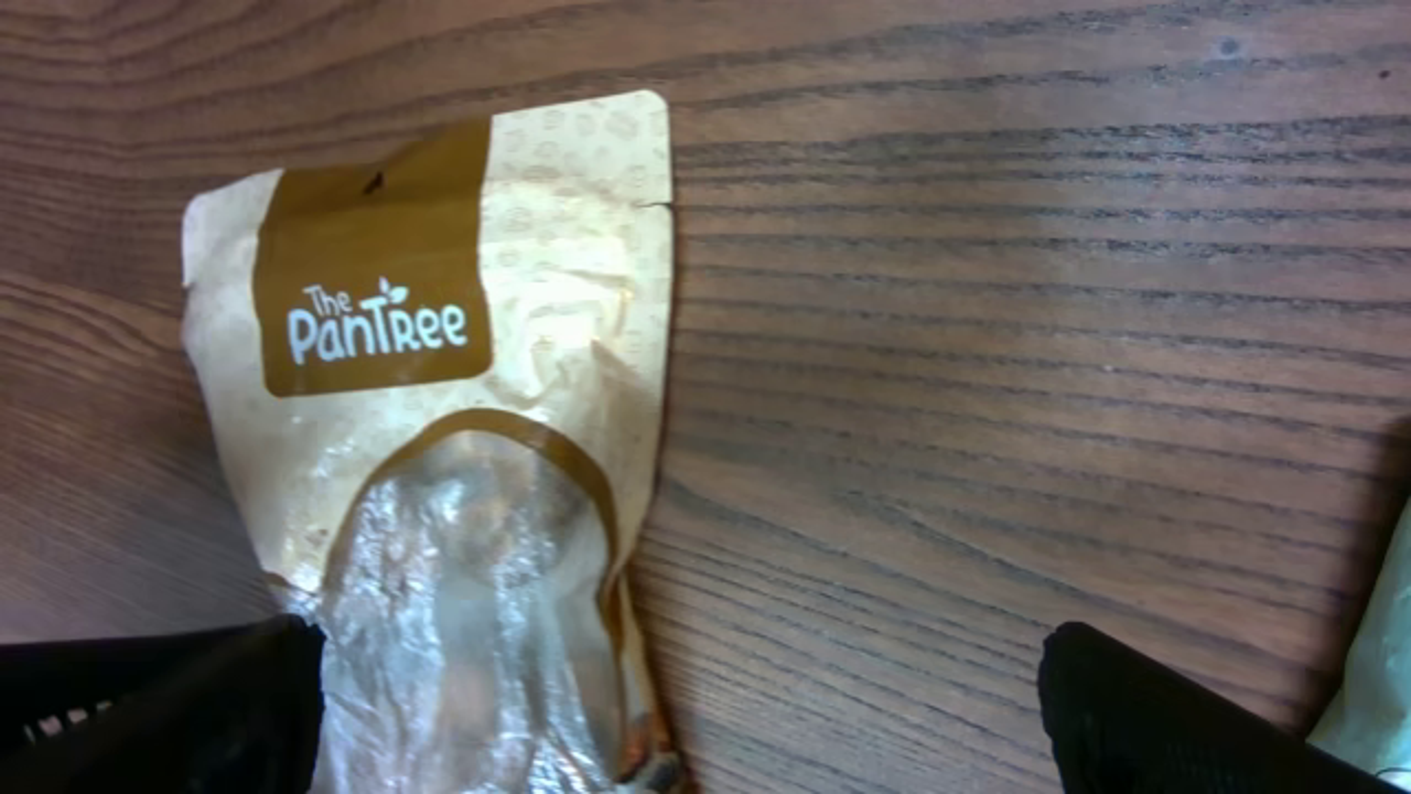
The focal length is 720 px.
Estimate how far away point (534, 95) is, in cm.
17.6
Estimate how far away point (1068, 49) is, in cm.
13.6
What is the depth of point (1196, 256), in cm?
13.5
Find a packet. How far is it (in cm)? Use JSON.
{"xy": [428, 290], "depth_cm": 16.9}
